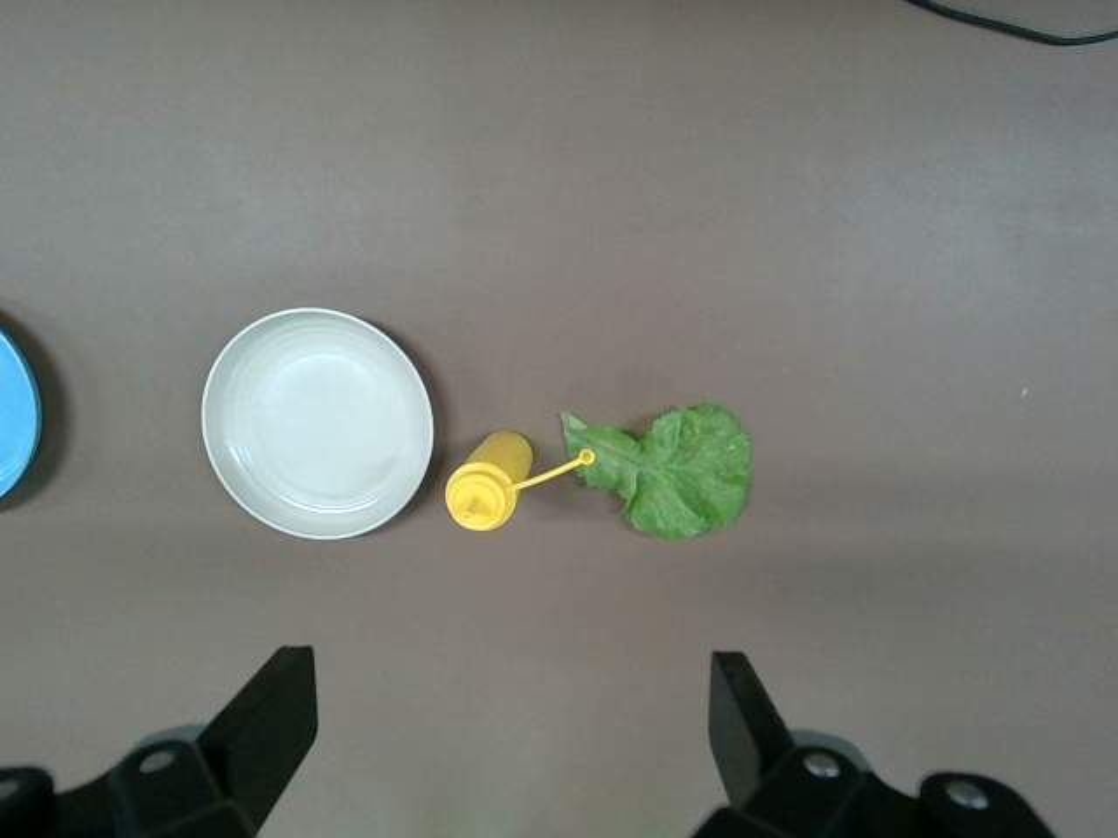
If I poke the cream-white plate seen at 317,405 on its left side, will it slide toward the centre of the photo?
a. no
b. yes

b

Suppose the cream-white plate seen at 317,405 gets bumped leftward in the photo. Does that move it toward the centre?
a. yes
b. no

b

